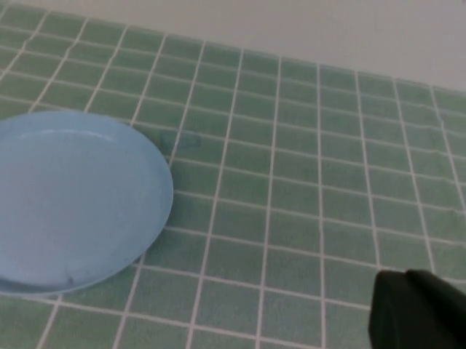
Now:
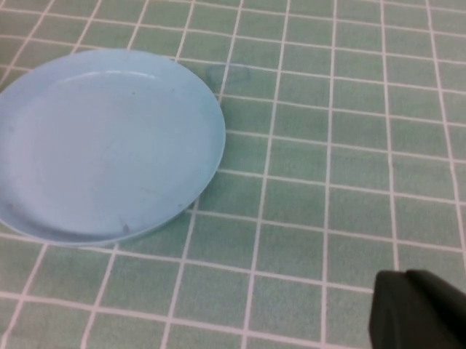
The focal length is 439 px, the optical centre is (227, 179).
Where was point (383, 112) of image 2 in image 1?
[316, 182]
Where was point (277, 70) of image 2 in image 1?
[225, 139]
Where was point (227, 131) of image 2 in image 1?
[176, 192]
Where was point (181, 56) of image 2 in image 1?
[137, 120]
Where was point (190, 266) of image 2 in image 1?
[132, 319]
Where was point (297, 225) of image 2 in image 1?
[236, 281]
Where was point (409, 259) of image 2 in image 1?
[335, 316]
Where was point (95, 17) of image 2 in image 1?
[56, 78]
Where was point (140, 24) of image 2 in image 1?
[99, 88]
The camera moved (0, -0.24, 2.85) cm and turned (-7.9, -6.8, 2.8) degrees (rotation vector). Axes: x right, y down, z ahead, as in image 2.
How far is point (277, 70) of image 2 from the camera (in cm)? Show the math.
In image 1: (225, 139)
Lens distortion: small
Corrected for the turn = (225, 139) rotated by (7.9, 6.8, -2.8) degrees = (274, 75)
Parallax in y = 75 - 70 = 5 px, too small to triangulate
Depth ~ 41.6 cm
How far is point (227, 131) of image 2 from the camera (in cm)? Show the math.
In image 1: (176, 192)
Lens distortion: small
Corrected for the turn = (176, 192) rotated by (7.9, 6.8, -2.8) degrees = (227, 133)
Parallax in y = 133 - 131 = 2 px, too small to triangulate
Depth ~ 37.5 cm
